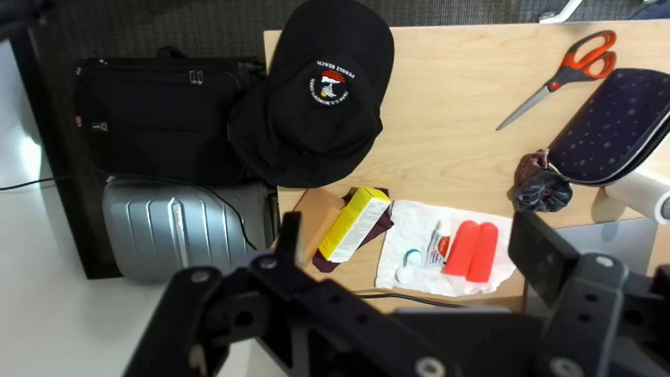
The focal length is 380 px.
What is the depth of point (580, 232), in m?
0.720
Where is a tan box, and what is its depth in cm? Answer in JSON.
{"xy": [320, 212], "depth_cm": 59.2}
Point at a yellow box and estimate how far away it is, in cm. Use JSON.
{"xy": [354, 224], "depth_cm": 59.3}
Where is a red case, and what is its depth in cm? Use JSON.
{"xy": [471, 251], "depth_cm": 69.1}
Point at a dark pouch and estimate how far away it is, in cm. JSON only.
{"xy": [612, 125], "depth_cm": 55.8}
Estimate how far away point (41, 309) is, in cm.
115.4
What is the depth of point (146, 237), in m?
1.223
